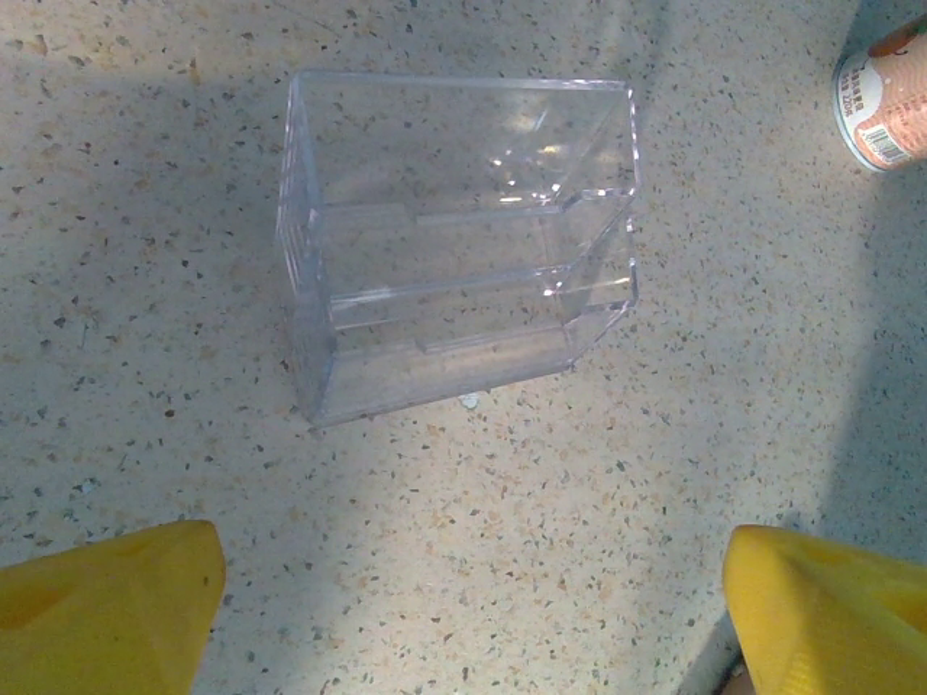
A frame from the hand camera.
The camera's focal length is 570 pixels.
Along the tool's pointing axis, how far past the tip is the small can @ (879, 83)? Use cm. 27.2 cm
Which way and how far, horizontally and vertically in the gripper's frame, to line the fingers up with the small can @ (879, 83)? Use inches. Right: 8.7 in; up: 2.5 in
